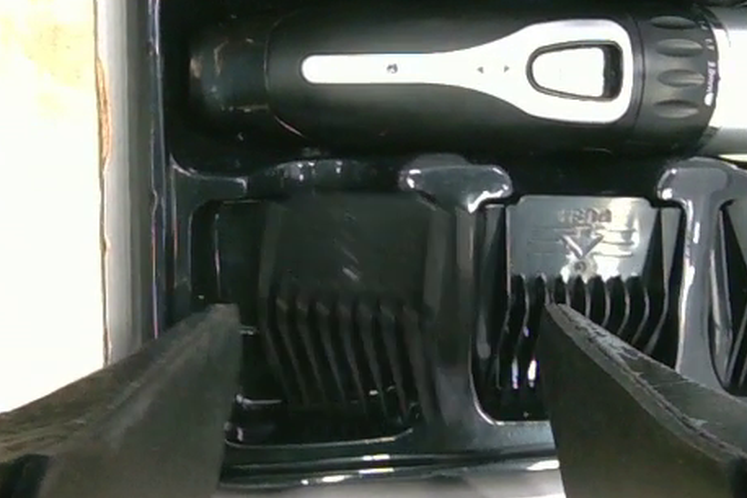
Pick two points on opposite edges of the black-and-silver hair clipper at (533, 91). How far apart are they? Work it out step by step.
Physical size ≈ 3.0 cm
Endpoints: (533, 15), (533, 147)
Size in the image = 147 - 15 = 132 px
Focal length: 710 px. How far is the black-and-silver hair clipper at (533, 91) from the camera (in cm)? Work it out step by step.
Depth = focal length · physical size / size in the image = 710 · 3.0 / 132 = 16.1 cm
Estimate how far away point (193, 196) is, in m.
0.149
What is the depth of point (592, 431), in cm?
10.7
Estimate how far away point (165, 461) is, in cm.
9.8
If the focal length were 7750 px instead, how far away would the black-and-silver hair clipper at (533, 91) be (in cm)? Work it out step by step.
Depth = focal length · physical size / size in the image = 7750 · 3.0 / 132 = 176.1 cm
